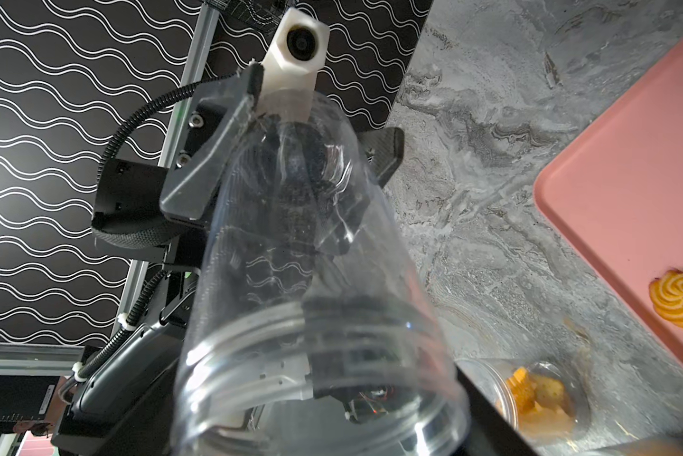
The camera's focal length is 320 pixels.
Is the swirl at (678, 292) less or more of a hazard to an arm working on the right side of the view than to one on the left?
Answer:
more
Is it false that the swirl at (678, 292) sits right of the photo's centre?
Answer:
no
